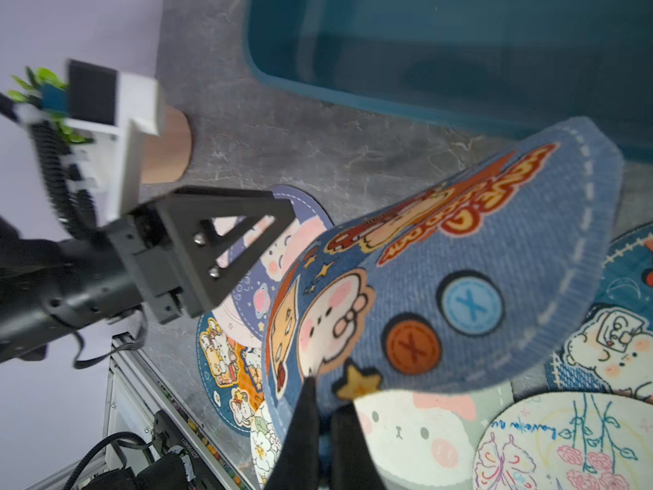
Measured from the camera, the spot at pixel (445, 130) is 21.9 centimetres away.
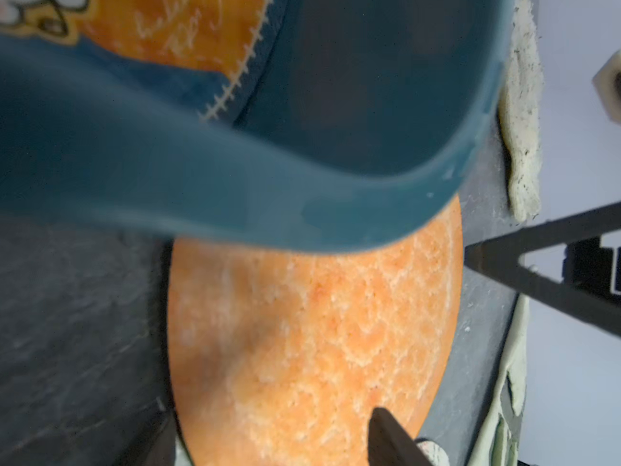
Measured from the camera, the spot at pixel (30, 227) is 6.5 centimetres away.
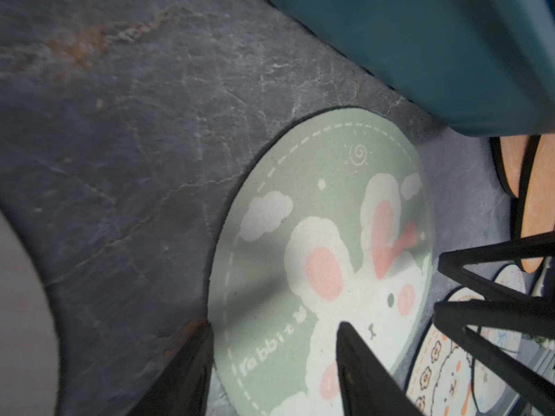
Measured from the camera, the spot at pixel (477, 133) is 17.1 centimetres away.
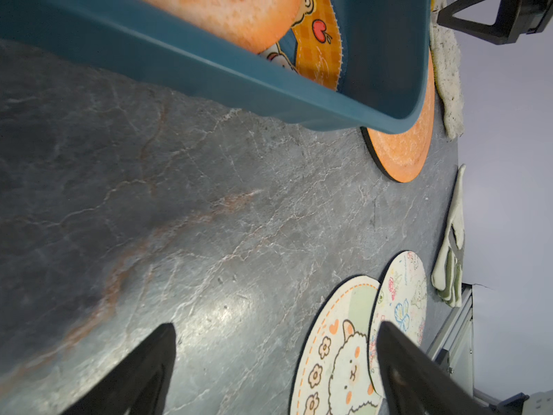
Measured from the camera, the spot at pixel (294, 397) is 18.7 centimetres away.
